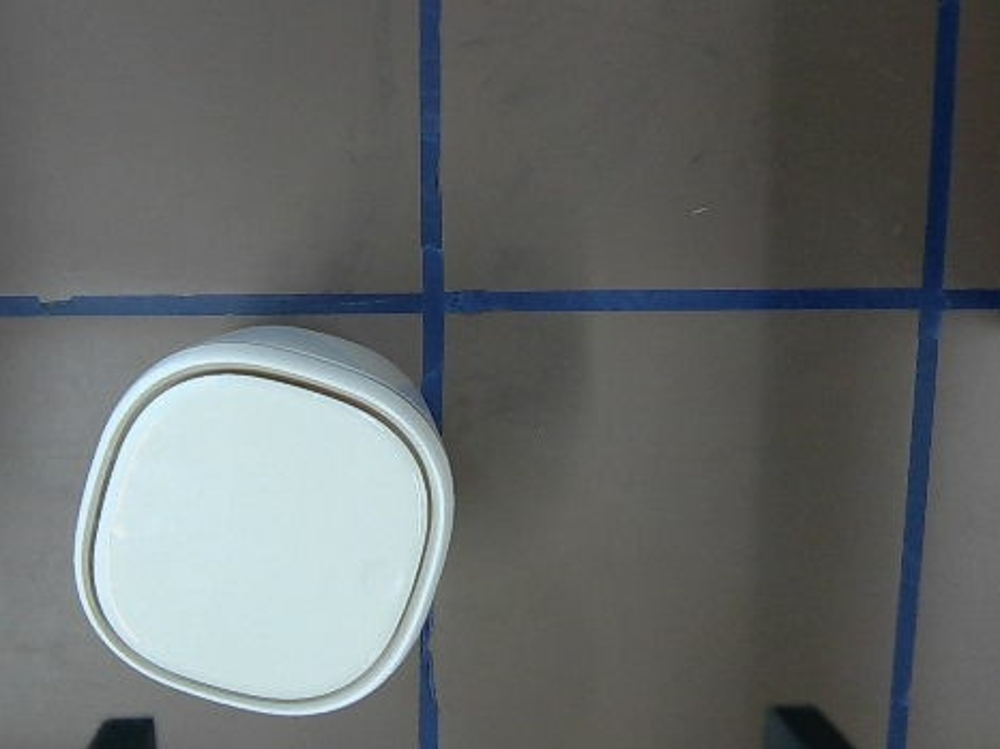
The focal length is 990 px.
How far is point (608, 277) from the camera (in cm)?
47.2
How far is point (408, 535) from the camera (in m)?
0.352
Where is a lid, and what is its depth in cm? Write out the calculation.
Pixel: (254, 535)
Opposite edges: (86, 497), (423, 582)
Size in pixels = √((423 − 86)² + (582 − 497)²) = 348 px
Physical size ≈ 12.4 cm
Depth = focal length × physical size / size in pixels = 990 × 12.4 / 348 = 35.3 cm
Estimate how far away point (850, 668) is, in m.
0.499
